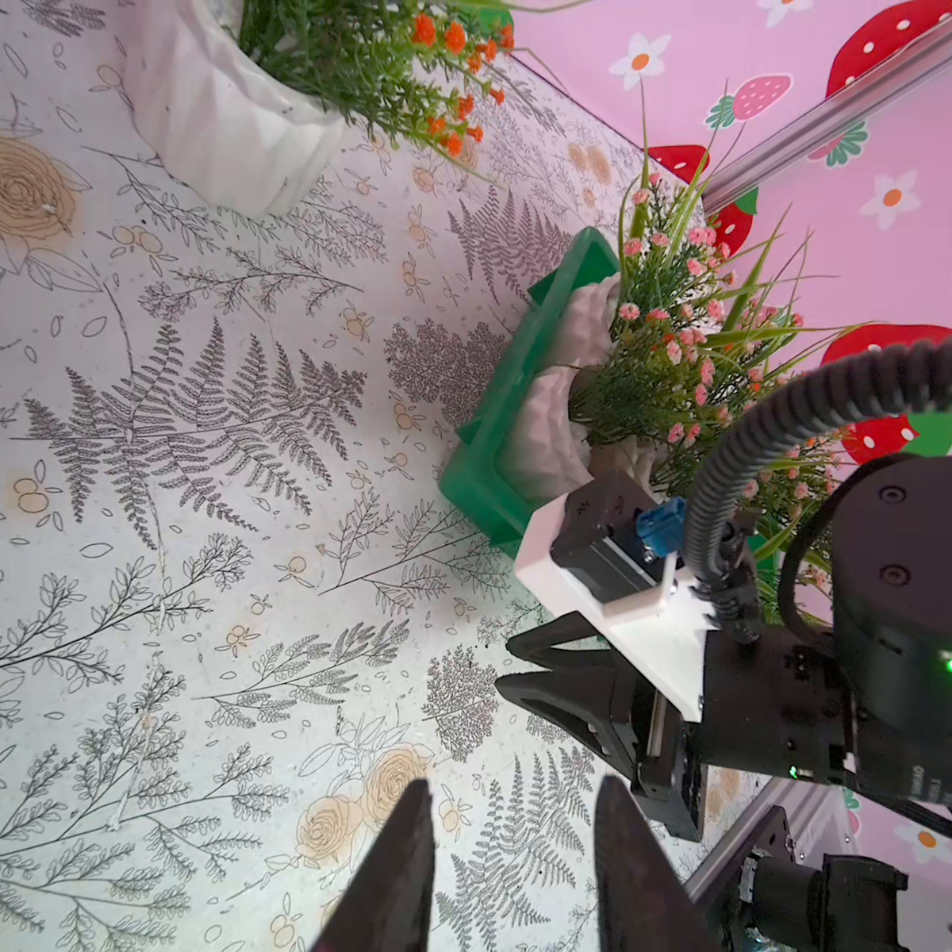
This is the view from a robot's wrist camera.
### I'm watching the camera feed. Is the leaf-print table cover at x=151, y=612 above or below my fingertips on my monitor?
Above.

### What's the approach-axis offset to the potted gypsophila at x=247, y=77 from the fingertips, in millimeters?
About 206 mm.

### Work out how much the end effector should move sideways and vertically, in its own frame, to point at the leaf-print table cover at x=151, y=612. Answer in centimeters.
15.9 cm to the left and 5.9 cm down.

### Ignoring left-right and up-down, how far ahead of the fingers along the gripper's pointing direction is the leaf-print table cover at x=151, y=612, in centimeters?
About 11.9 cm.

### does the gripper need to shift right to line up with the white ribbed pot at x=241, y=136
No.

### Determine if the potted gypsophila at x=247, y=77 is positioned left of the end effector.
Yes.

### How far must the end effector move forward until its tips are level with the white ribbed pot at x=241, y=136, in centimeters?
About 21.9 cm.

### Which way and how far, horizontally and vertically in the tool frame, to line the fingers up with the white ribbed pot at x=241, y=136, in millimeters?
127 mm to the left and 113 mm up.

